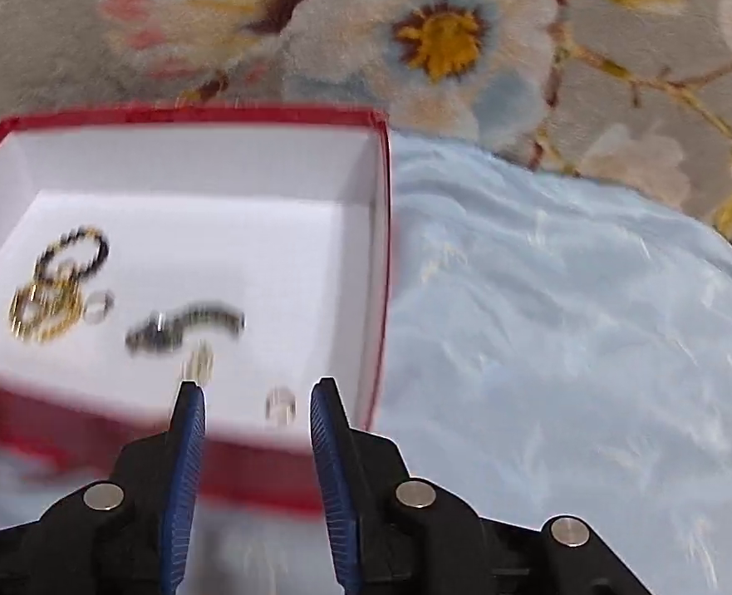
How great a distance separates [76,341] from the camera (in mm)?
310

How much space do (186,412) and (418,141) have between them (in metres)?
0.356

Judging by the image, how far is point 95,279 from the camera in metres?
0.345

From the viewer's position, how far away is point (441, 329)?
0.350 meters

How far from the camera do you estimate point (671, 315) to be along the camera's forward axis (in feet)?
1.177

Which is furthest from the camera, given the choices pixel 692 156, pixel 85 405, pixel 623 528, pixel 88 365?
pixel 692 156

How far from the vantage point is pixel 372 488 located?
8.4 centimetres

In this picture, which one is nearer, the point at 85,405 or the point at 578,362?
the point at 85,405

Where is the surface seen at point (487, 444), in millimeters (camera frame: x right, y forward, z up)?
(76, 299, -88)

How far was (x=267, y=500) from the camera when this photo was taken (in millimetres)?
254

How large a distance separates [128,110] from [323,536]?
32.7 centimetres

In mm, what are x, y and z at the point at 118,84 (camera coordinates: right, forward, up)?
(-201, 369, 180)

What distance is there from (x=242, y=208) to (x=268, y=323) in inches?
4.57

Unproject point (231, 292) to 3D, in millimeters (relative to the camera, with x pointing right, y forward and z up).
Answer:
(-92, 347, 4)

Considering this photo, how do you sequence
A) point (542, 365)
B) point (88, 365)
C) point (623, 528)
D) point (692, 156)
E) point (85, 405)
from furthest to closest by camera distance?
1. point (692, 156)
2. point (542, 365)
3. point (88, 365)
4. point (623, 528)
5. point (85, 405)

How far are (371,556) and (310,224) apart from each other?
33.9 cm

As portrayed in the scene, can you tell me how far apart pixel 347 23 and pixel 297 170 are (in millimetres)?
120

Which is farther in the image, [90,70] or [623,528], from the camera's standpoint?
[90,70]

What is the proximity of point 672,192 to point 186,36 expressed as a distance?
18.06 inches

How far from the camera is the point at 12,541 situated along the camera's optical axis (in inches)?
2.40

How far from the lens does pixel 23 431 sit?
22.4 centimetres

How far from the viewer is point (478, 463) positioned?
0.949 ft

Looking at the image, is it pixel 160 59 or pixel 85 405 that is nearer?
pixel 85 405
